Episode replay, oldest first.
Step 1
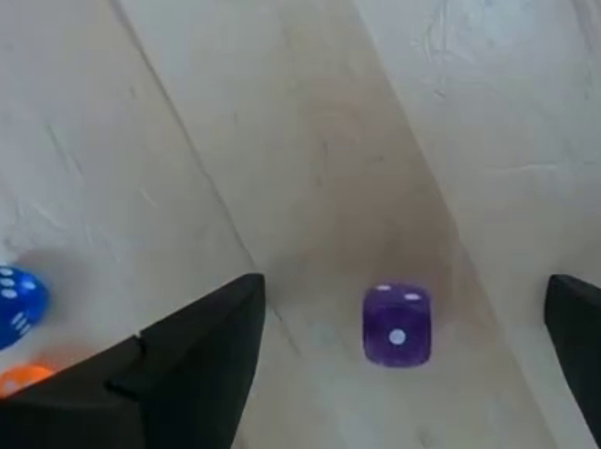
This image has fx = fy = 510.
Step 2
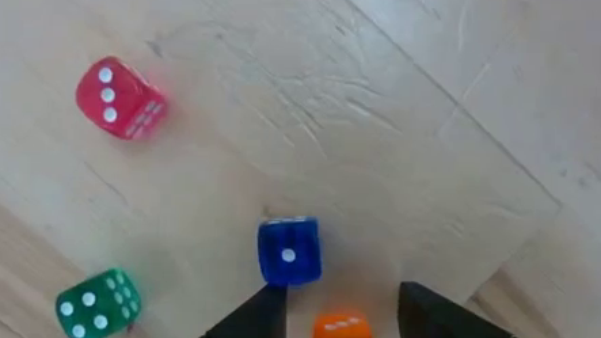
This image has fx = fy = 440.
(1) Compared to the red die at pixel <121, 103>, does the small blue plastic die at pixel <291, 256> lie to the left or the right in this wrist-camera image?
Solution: Right
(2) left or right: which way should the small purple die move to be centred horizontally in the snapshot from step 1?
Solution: Left
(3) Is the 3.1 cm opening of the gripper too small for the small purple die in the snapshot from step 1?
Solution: No
